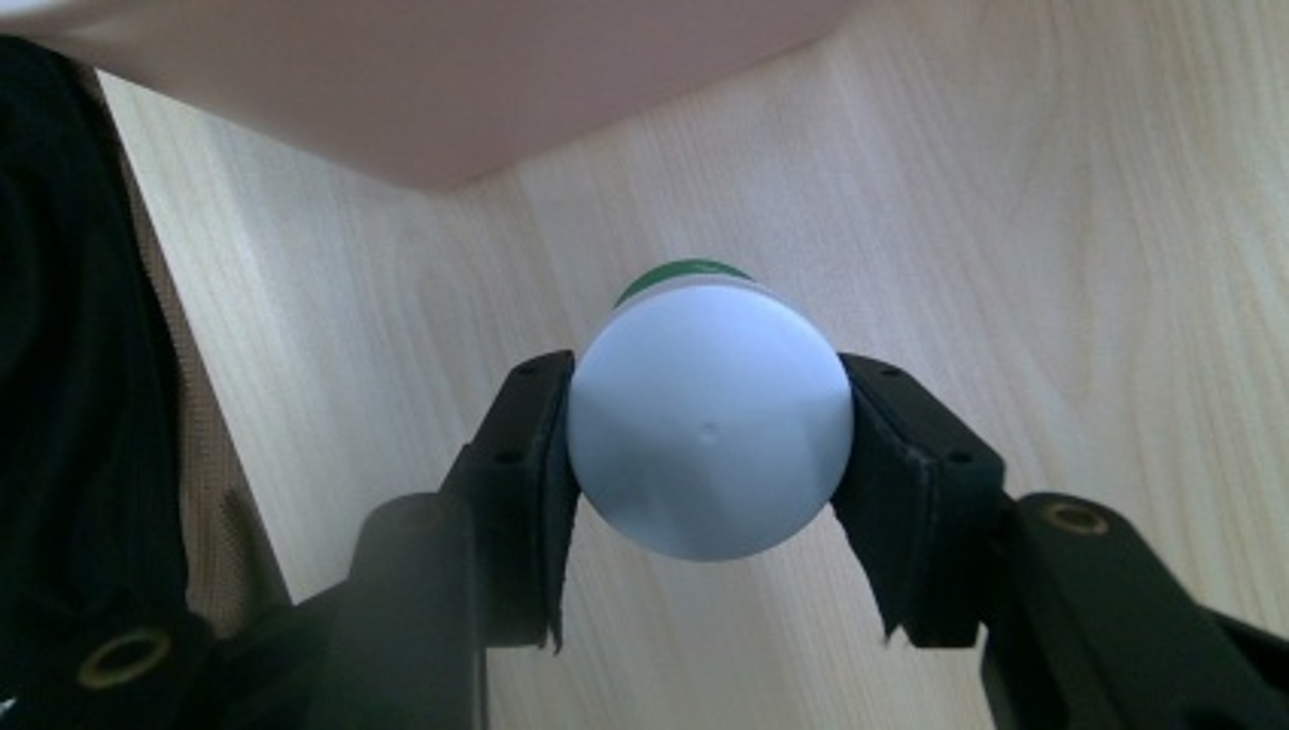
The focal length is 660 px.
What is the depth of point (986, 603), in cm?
7.2
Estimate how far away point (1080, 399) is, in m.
0.190
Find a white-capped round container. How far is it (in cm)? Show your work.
Location: (709, 396)
Edge pixels: (595, 343), (826, 501)
Size in pixels = √((826 − 595)² + (501 − 343)²) = 280 px
True size ≈ 3.7 cm
Distance from the camera = focal length × true size ÷ size in pixels = 660 × 3.7 ÷ 280 = 8.7 cm
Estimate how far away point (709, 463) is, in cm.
8.7
